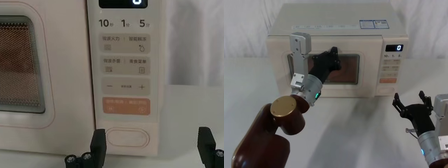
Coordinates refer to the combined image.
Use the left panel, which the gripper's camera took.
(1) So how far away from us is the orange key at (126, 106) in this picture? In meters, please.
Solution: about 0.288 m
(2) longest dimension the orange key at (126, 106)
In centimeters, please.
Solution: about 5.9 cm
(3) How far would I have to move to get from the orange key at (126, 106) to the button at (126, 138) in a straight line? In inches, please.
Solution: about 1.8 in
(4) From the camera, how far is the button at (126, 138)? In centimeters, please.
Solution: about 30.3 cm
